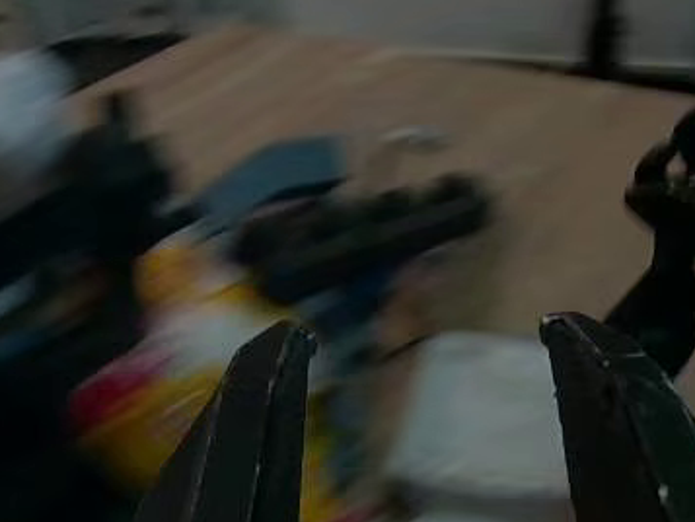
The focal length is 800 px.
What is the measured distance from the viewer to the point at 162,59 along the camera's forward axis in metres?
0.726

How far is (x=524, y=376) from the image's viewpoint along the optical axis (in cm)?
30.8

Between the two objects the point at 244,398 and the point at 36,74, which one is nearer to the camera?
the point at 244,398

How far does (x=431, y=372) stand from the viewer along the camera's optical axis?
31.7 cm

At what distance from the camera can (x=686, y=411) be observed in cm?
8.0

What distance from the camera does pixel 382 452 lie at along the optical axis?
0.313 meters

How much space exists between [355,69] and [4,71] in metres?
0.325

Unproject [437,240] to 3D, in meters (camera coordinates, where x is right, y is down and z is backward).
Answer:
(0.043, -0.010, -0.385)

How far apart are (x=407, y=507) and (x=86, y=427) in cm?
11.2

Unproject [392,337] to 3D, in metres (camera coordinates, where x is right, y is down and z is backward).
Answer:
(0.020, 0.034, -0.360)

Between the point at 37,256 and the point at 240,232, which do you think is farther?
the point at 240,232

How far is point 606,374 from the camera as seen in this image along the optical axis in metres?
0.087

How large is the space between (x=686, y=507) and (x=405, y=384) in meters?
0.272

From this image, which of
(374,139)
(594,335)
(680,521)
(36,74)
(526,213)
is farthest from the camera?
(374,139)

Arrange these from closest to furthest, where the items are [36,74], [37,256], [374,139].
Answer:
[37,256]
[36,74]
[374,139]

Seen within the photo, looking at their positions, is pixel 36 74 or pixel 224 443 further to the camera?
pixel 36 74

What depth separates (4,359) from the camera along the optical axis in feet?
1.077

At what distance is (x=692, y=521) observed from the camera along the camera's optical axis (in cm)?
6.9

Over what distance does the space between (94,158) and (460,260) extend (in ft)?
0.613

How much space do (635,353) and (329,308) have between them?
0.831 ft

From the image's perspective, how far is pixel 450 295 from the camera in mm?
382

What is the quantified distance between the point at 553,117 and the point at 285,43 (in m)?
0.294

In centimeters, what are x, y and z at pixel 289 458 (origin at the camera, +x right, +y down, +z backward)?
(-0.6, 2.2, -9.0)
